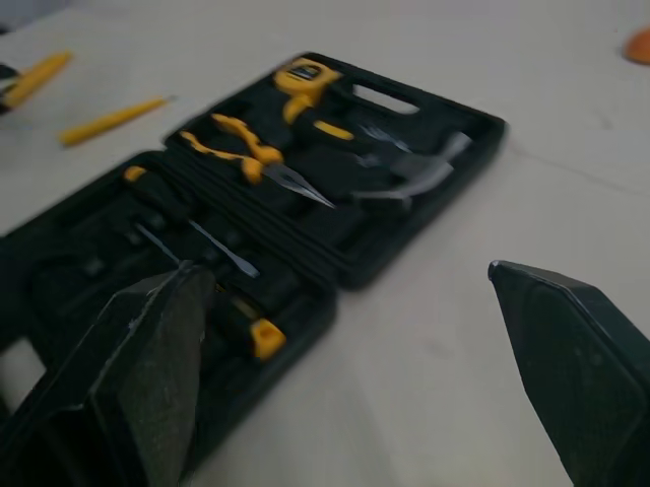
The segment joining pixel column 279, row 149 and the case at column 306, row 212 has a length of 8.0 cm.
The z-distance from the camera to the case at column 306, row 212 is 28.2 cm.
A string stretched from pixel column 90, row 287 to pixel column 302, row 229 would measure 15.4 cm.
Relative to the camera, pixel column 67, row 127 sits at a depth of 43.5 cm.
